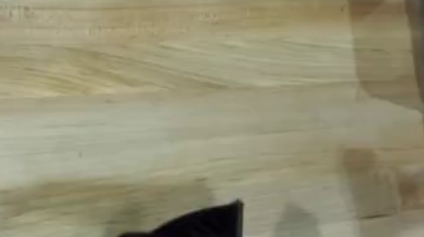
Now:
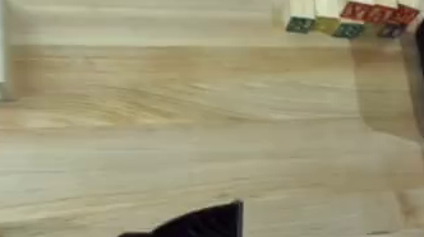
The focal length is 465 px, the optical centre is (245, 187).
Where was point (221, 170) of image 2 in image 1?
[197, 149]
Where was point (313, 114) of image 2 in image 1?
[303, 78]
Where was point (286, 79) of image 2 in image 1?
[272, 36]
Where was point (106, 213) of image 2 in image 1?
[59, 206]
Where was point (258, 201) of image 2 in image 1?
[240, 185]
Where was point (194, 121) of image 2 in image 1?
[163, 90]
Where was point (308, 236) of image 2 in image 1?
[297, 224]
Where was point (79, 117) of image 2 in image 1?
[19, 87]
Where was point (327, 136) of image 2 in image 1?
[319, 106]
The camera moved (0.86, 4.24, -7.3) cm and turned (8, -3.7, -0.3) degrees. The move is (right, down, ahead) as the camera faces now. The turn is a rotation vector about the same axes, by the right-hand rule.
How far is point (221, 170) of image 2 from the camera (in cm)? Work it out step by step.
Match in image 1: (197, 149)
Lens distortion: small
With the camera's turn undone = (197, 149) rotated by (-8, 3.7, 0.3) degrees = (227, 214)
Parallax in y = 214 - 170 = 44 px
Pixels from centre = 214 - 187 = 27 px
Depth = (focal length * move down - pixels from centre * move ahead) / parallax = (465 * 4.24 - 27 * (-7.3)) / 44 = (1971.6 - (-197.1)) / 44 = 2168.7 / 44 = 49.3 cm
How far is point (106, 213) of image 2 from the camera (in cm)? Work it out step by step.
Match in image 1: (59, 206)
Lens distortion: small
With the camera's turn undone = (59, 206) rotated by (-8, 3.7, 0.3) degrees = (90, 270)
Parallax in y = 270 - 213 = 57 px
Pixels from centre = 270 - 187 = 83 px
Depth = (focal length * move down - pixels from centre * move ahead) / parallax = (465 * 4.24 - 83 * (-7.3)) / 57 = (1971.6 - (-605.9)) / 57 = 2577.5 / 57 = 45.2 cm
